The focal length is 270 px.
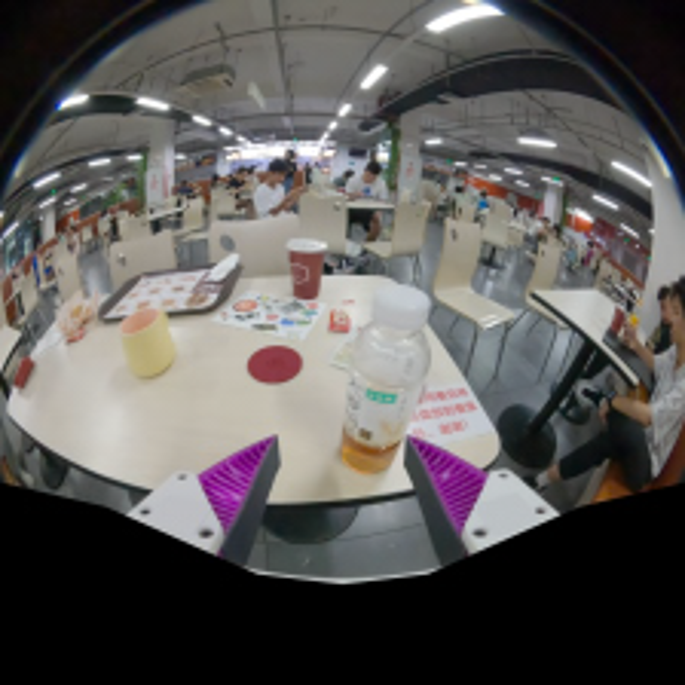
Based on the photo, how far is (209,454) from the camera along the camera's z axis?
27.5cm

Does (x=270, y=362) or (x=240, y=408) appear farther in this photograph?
(x=270, y=362)

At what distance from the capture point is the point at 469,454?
0.981ft

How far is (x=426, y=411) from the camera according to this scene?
0.36 metres

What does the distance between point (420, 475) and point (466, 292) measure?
64.72 inches

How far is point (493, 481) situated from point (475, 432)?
0.946 feet

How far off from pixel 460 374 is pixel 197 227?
3642 mm

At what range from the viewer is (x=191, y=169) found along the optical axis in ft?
18.50

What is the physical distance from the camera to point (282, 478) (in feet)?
0.87

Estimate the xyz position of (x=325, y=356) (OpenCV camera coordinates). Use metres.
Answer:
(-0.029, 0.024, 0.449)

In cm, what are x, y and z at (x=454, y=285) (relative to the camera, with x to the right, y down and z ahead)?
(68.0, -34.1, 151.5)

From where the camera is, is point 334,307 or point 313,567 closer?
point 334,307

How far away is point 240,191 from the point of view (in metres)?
3.84

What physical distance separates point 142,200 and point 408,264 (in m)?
7.08

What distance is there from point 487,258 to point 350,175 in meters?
2.69

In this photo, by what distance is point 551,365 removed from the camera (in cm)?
176.8

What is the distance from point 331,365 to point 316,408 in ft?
0.31

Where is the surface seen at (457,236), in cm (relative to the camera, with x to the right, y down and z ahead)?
(64.9, -59.5, 133.9)

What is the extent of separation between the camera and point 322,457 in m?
0.29

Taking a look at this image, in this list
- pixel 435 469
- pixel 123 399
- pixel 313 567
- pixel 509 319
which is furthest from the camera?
pixel 509 319

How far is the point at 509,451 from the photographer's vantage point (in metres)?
1.06

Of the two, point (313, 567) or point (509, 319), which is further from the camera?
point (509, 319)

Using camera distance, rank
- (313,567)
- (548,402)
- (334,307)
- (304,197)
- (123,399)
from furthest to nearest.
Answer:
(304,197) > (548,402) > (313,567) > (334,307) > (123,399)
